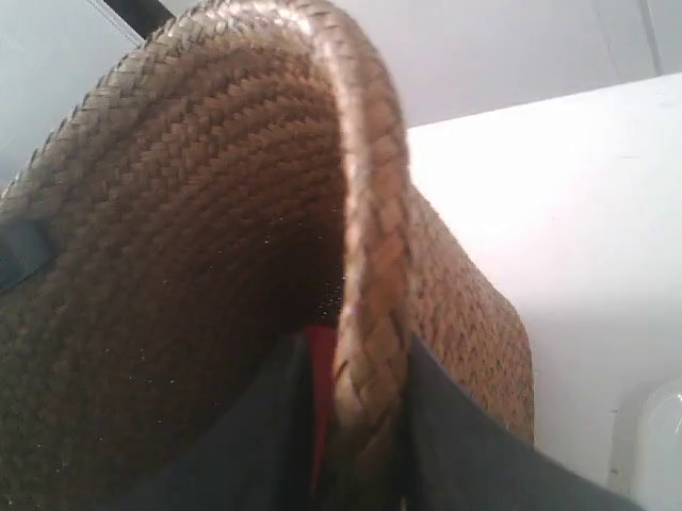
[request] Would you say the spot at (x=578, y=285) sits under 0.71 metres away from the camera? Yes or no?
[reply] Yes
[request] How far do you reckon the spot at (x=672, y=133) is from the spot at (x=497, y=75) (metres)?
[reply] About 0.184 metres, straight-line.
[request] Out of the spot at (x=672, y=133) and the spot at (x=355, y=368), which is closer in?
[reply] That's the spot at (x=355, y=368).
